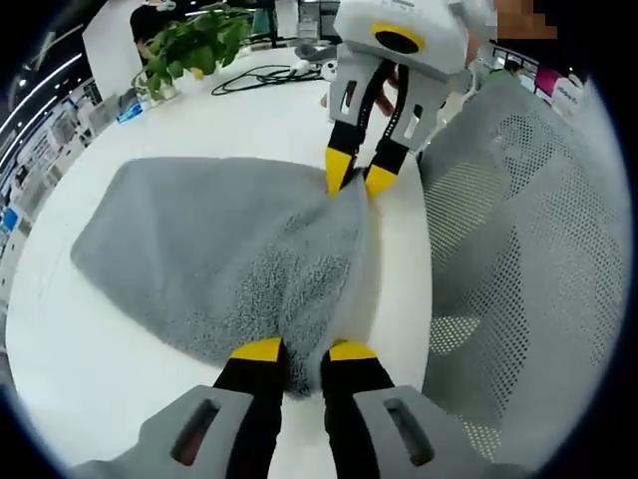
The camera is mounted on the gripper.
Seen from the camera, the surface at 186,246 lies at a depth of 5.8 inches.
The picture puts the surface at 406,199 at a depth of 7.6 inches.
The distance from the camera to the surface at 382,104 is 5.9 inches.
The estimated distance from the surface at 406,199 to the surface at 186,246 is 8.1 inches.
